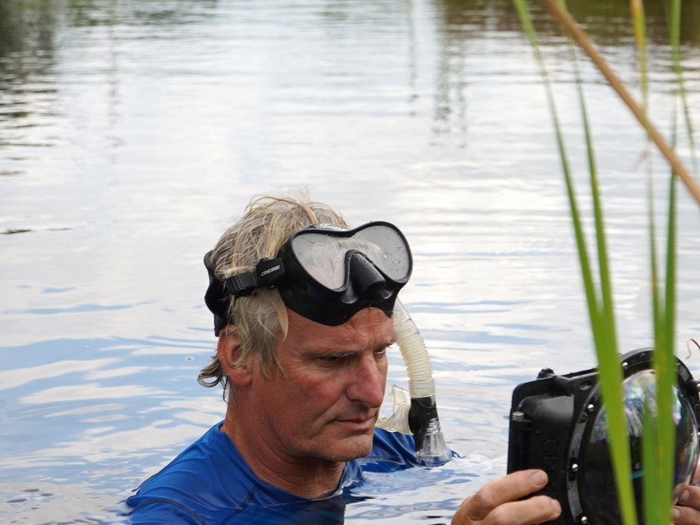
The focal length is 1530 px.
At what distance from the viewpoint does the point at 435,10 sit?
12.6 meters

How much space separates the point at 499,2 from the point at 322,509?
10.1m

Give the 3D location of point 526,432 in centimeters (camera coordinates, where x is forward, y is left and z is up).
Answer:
(250, -29, -28)

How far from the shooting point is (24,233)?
6035mm

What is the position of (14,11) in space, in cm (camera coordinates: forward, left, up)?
(1204, 262, 196)

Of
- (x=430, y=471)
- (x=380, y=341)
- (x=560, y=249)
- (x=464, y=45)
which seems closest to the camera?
(x=380, y=341)

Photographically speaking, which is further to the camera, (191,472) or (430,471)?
(430,471)

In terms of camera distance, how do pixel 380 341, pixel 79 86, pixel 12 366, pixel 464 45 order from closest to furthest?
pixel 380 341, pixel 12 366, pixel 79 86, pixel 464 45

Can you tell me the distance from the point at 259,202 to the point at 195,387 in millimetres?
1202

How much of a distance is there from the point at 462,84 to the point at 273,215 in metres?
5.82

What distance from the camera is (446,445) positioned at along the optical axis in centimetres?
409

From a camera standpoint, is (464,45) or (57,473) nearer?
(57,473)

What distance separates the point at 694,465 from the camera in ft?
8.80

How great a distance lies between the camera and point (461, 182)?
6775 millimetres

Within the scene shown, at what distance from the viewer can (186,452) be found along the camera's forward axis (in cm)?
352

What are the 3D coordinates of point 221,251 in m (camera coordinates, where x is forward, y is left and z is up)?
(3.56, 0.30, 0.02)

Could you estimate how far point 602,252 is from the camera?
3.30 feet

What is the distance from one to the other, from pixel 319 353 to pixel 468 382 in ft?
4.93

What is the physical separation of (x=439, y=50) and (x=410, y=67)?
810 mm

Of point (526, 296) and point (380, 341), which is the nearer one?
point (380, 341)

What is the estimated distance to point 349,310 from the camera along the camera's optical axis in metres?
3.28

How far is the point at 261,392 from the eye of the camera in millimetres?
3376

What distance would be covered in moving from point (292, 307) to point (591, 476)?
1.03m
